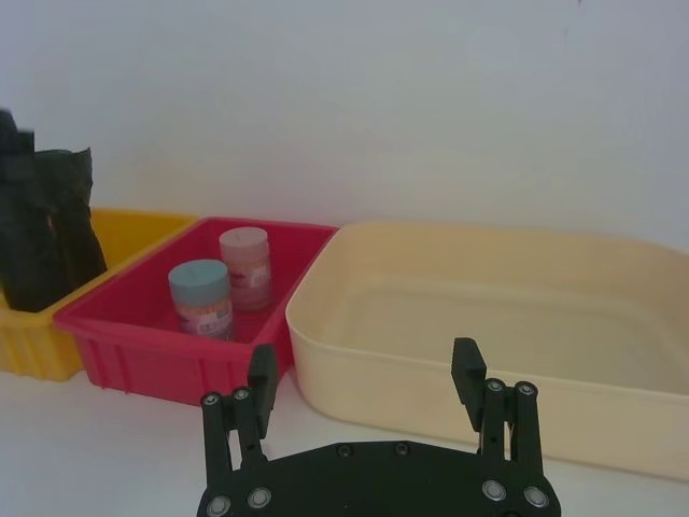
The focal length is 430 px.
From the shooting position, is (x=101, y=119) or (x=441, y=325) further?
(x=101, y=119)

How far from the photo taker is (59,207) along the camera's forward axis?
0.440m

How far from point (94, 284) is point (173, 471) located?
184 mm

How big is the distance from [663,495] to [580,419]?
0.075m

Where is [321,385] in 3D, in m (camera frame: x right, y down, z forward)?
(-0.017, 0.092, 0.307)

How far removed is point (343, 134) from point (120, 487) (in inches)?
15.88

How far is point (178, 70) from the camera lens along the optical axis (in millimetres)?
517

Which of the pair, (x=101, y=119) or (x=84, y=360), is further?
(x=101, y=119)

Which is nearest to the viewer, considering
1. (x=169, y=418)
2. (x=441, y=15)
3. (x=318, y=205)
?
(x=169, y=418)

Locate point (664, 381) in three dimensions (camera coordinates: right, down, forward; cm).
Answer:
(27.5, 10.7, 36.1)

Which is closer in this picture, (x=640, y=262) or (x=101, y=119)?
(x=640, y=262)

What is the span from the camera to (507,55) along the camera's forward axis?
1.440 feet

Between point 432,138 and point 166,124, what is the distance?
0.339m

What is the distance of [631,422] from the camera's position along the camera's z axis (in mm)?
256

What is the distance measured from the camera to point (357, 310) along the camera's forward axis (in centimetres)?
46.5

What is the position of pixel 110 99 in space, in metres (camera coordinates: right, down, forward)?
(-0.307, -0.207, 0.550)

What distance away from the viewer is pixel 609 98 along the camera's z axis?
0.436 m

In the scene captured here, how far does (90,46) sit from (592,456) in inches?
26.52

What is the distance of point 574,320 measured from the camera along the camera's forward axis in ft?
1.461

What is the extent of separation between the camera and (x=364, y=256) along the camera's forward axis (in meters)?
0.506

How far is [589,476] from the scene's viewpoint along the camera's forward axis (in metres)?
0.280

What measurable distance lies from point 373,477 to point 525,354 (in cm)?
33.5

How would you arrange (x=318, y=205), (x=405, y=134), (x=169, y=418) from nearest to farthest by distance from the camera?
(x=169, y=418) < (x=405, y=134) < (x=318, y=205)
